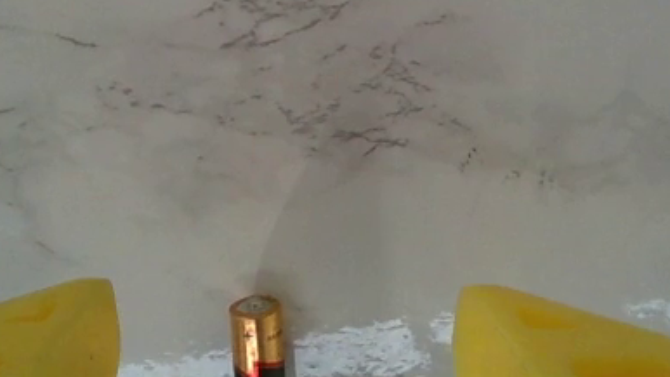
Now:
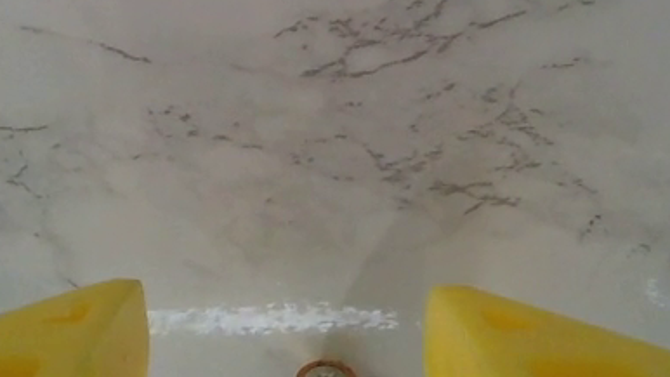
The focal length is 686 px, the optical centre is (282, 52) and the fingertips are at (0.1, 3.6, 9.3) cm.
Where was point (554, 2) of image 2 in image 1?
out of view
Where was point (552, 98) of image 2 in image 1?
[427, 50]
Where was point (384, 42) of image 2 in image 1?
[286, 14]
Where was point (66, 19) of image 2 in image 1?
[26, 15]
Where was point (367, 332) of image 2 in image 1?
[288, 267]
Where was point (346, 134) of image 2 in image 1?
[260, 95]
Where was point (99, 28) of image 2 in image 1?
[54, 21]
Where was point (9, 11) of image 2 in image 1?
out of view
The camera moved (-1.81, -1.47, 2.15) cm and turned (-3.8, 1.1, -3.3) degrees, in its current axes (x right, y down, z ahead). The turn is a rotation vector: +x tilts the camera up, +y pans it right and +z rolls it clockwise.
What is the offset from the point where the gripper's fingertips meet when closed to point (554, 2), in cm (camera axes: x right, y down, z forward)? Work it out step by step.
In image 1: out of view, so can't triangulate
Depth by eye ~ 10.8 cm
Right of the camera = (x - centre x) * depth / focal length = (554 - 282) * 10.8 / 686 = 4.3 cm
Down from the camera = (y - centre y) * depth / focal length = (2 - 52) * 10.8 / 686 = -0.8 cm
From the fingertips = (right, down, depth) - fingertips = (4.3, -0.8, 10.8) - (0.1, 3.6, 9.3) = (4.2, -4.4, 1.5) cm
Would closing now pinch that exact spot? no
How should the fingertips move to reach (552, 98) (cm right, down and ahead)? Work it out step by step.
In image 1: (427, 50)
Lens distortion: small
Corrected for the turn = (427, 50) rotated by (3.8, -1.1, 3.3) degrees = (415, 13)
Disparity in x = 415 - 552 = -137 px
Pixels from centre = 415 - 282 = 133 px
Depth = (focal length * move right - pixels from centre * move ahead) / disparity = (686 * (-1.81) - 133 * 2.15) / (-137) = (-1241.66 - 285.95) / (-137) = -1527.61 / (-137) = 11.2 cm
Right of the camera = (x - centre x) * depth / focal length = (552 - 282) * 11.2 / 686 = 4.4 cm
Down from the camera = (y - centre y) * depth / focal length = (98 - 52) * 11.2 / 686 = 0.8 cm
From the fingertips = (right, down, depth) - fingertips = (4.4, 0.8, 11.2) - (0.1, 3.6, 9.3) = (4.3, -2.8, 1.9) cm
Would closing now pinch that exact spot? no
